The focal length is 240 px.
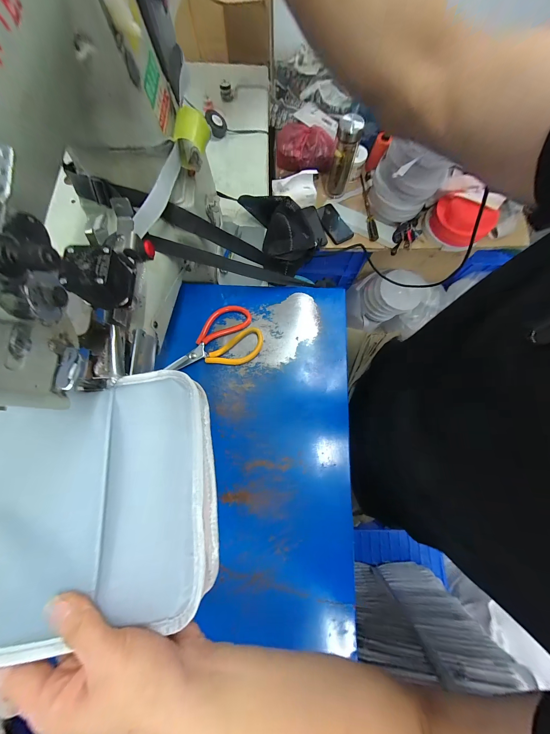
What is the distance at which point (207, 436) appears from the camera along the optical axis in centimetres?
26.9

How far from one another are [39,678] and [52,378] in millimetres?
222

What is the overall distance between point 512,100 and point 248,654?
0.540 m

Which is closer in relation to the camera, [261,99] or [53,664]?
[53,664]

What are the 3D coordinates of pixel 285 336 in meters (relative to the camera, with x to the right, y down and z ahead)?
(0.019, -0.055, 0.434)

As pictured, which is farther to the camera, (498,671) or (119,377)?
(498,671)

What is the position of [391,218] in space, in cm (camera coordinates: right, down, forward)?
(40.9, -52.2, 84.5)

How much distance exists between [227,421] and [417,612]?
24.96 inches

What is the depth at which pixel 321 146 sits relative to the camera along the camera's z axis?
83.1 cm

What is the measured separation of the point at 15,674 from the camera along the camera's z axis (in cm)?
17.9

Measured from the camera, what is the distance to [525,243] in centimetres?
83.2

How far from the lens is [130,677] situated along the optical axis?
16.7cm

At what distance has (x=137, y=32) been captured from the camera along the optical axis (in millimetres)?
210

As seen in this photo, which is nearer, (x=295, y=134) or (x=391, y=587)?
(x=391, y=587)

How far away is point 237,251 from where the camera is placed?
40.8 centimetres

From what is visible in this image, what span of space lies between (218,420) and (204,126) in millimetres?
419

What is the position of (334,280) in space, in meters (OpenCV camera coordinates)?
(0.263, -0.380, 1.052)

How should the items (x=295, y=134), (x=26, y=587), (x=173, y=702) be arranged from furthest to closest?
(x=295, y=134)
(x=26, y=587)
(x=173, y=702)

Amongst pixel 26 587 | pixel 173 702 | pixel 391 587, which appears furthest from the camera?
pixel 391 587

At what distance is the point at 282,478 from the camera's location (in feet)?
1.295

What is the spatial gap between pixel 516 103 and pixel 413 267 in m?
0.895

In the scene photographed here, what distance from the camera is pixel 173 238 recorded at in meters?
0.359

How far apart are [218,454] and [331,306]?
325mm
